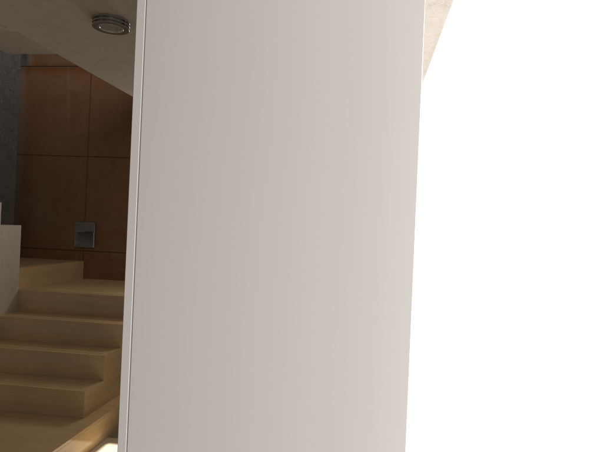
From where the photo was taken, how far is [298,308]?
106 cm

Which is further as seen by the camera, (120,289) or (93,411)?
(120,289)

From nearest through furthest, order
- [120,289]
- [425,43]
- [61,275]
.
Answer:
[425,43] < [120,289] < [61,275]

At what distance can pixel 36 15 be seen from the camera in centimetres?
254

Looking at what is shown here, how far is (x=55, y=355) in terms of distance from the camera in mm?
3805

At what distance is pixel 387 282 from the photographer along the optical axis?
1.04 meters

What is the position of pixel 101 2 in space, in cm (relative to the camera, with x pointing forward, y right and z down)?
(234, -90, -101)

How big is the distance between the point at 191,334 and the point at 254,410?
0.20 metres

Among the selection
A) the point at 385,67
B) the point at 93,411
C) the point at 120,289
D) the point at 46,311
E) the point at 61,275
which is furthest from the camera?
the point at 61,275

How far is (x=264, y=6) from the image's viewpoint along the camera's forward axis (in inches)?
42.3

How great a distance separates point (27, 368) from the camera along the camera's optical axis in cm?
383

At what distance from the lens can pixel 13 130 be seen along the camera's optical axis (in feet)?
17.8

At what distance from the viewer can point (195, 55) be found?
1093 millimetres

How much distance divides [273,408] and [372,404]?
0.66ft

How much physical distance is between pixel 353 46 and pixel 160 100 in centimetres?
42

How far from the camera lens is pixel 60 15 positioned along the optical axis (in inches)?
99.1

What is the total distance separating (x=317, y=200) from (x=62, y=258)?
503 cm

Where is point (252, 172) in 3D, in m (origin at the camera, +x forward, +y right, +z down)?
(1.08, -0.10, -0.11)

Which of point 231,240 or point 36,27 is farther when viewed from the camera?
point 36,27

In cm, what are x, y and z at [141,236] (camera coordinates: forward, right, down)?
(111, -34, 2)

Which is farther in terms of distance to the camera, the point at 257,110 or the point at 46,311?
the point at 46,311

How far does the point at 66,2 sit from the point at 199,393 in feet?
6.72

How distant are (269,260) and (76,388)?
3087 mm
